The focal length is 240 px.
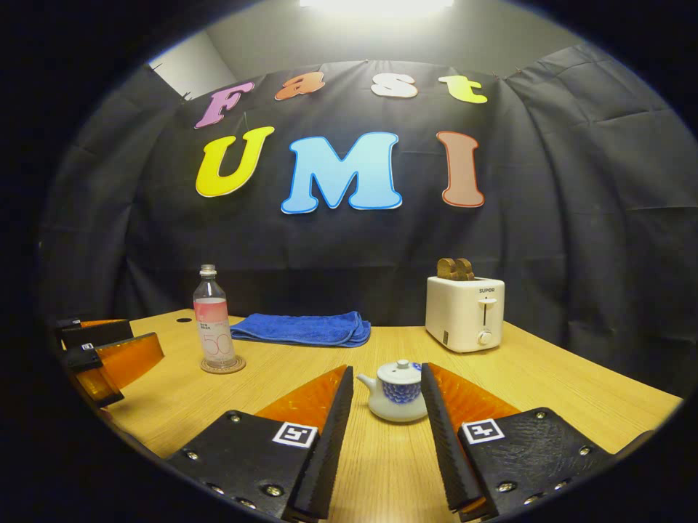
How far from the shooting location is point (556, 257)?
0.493m

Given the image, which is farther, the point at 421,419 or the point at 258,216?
the point at 258,216

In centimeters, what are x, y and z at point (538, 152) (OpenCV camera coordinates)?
(64.6, -45.4, 53.0)

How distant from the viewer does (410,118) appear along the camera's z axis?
644 mm

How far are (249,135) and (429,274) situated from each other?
0.827m

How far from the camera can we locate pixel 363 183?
2.083 ft

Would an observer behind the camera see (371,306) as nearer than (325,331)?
No

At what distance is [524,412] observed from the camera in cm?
5.2

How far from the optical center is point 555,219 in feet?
1.647

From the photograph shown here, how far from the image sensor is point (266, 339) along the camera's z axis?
50.1cm

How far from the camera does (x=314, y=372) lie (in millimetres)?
364

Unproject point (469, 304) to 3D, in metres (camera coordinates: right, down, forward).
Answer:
(0.221, 0.092, 0.383)

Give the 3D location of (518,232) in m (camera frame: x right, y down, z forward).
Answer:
(0.530, -0.109, 0.592)

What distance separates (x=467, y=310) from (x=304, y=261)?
448 millimetres

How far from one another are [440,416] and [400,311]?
0.578 meters

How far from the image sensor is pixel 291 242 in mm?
652

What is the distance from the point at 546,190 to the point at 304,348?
0.887 meters

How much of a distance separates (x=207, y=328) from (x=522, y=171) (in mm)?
989

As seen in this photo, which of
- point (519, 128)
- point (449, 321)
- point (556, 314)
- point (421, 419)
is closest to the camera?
point (421, 419)

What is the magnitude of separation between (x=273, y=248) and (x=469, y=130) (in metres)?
0.804

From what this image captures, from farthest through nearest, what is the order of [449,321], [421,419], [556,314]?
1. [556,314]
2. [449,321]
3. [421,419]

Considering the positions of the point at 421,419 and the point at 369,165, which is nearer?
the point at 421,419

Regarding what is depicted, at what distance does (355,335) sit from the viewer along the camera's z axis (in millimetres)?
514
